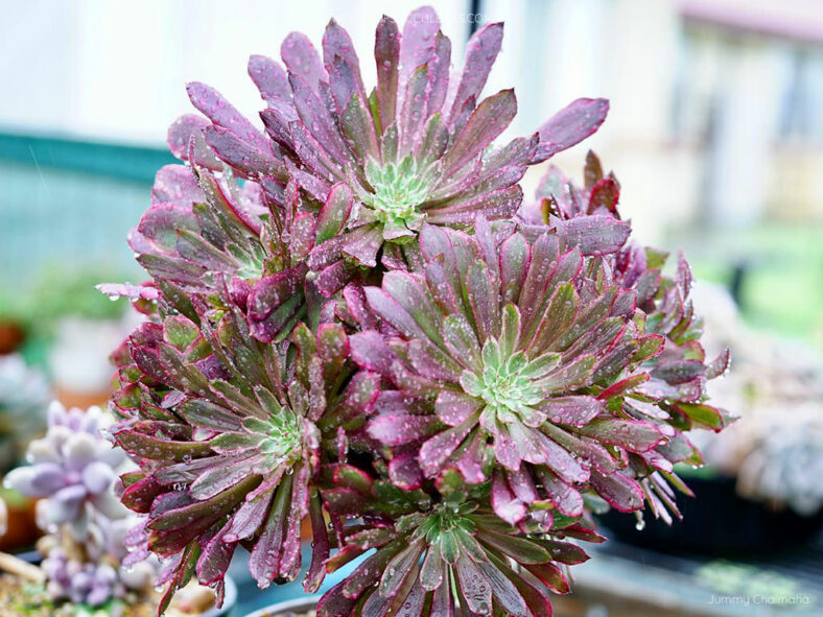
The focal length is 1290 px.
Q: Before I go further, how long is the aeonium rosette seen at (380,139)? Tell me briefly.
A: It's 0.141 meters long.
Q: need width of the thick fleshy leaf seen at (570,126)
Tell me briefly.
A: It's about 0.012 meters across.
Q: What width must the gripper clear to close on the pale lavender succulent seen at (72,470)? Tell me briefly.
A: Best guess: 0.056 meters.
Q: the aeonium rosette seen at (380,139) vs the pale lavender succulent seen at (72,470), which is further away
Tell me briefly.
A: The pale lavender succulent is deeper.
